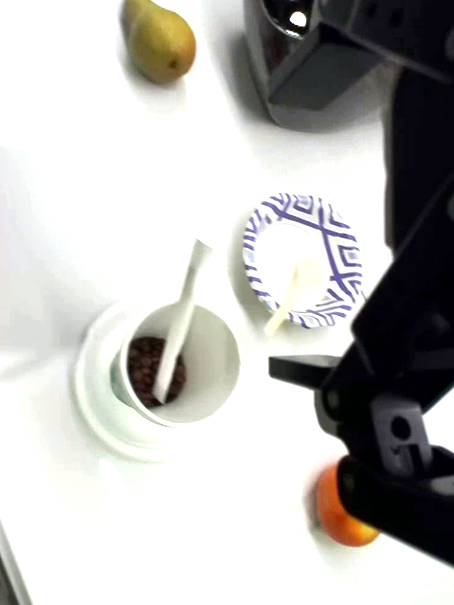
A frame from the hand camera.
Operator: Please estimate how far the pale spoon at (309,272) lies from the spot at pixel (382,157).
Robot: 21.9 cm.
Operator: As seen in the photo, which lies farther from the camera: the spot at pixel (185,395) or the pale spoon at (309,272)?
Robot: The pale spoon at (309,272).
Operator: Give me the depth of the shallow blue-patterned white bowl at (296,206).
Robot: 51.5 cm.
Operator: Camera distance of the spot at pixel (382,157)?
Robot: 61.9 cm.
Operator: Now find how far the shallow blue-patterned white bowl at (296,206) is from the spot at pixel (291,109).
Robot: 11.2 cm.
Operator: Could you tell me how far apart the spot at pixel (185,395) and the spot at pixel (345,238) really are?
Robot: 26.7 cm.
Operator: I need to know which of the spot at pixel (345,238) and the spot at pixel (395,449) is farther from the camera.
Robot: The spot at pixel (345,238).
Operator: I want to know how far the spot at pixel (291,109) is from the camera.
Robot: 52.7 cm.
